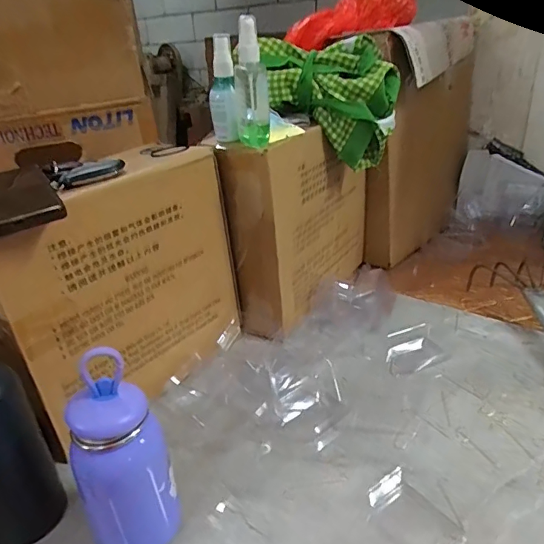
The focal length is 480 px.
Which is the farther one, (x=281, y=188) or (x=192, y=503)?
(x=281, y=188)

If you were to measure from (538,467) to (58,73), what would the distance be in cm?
75.5

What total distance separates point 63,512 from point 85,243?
26.1 cm

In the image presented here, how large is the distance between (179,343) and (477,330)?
412 mm

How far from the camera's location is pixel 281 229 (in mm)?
618

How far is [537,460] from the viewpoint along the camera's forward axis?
479mm

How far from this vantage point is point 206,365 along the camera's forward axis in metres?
0.626

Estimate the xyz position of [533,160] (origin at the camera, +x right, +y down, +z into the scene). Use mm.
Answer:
(528, -224, 977)

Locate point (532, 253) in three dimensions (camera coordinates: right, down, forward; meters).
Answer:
(0.476, -0.034, 0.883)

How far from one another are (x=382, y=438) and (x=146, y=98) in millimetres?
559

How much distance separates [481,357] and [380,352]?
127 millimetres

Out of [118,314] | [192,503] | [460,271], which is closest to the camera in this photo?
[192,503]

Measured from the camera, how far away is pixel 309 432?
53.3 cm

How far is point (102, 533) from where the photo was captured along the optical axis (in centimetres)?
40.1

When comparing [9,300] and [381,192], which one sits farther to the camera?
[381,192]

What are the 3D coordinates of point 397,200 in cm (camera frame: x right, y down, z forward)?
(21.6, -12.3, 83.8)

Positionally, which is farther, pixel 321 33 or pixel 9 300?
pixel 321 33

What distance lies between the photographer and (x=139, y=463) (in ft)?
1.270

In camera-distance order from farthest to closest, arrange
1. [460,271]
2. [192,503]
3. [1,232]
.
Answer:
[460,271]
[192,503]
[1,232]

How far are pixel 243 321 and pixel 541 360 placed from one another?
0.394 meters

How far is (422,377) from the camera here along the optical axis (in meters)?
0.598

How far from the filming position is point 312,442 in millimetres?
521

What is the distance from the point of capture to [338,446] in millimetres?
514
